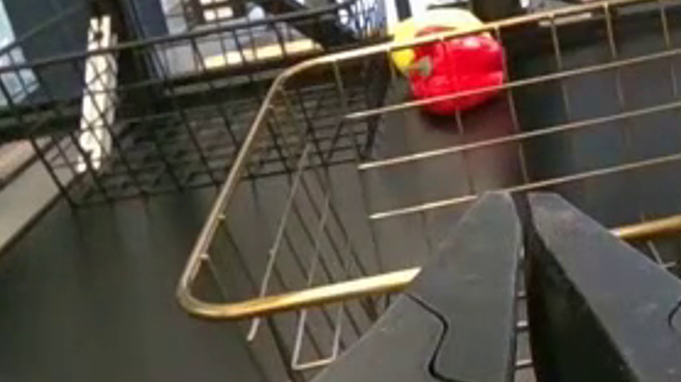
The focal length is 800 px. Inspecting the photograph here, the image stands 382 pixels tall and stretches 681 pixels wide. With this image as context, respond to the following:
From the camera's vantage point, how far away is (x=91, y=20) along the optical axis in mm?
787

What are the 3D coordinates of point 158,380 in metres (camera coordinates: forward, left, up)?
(0.418, 0.086, -0.091)

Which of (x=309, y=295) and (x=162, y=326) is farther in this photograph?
(x=162, y=326)

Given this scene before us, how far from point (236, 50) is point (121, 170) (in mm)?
177

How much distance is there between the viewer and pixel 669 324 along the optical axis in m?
0.067

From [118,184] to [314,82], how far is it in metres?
0.201

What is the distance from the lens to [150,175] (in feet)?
2.184

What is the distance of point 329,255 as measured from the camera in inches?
18.68

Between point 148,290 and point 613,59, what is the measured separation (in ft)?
1.247

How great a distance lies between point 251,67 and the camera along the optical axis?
798mm

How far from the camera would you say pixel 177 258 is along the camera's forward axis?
1.725 feet

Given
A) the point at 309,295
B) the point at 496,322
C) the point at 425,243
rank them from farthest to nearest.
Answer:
the point at 425,243
the point at 309,295
the point at 496,322

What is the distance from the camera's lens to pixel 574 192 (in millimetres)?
455

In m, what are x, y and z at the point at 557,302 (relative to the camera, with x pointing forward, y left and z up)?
(0.085, -0.023, -0.012)

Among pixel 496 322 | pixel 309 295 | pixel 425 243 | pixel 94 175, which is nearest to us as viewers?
pixel 496 322

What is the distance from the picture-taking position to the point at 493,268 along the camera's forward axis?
8.2 centimetres

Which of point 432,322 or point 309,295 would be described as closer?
point 432,322

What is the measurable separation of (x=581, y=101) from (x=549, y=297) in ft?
1.667

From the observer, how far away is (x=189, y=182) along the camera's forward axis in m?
0.632

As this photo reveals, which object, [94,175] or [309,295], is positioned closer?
[309,295]

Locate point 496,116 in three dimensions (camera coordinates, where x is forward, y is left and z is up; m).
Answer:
(0.587, -0.117, 0.056)

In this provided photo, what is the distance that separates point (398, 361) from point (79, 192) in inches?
25.17

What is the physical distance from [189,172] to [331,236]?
0.643 ft
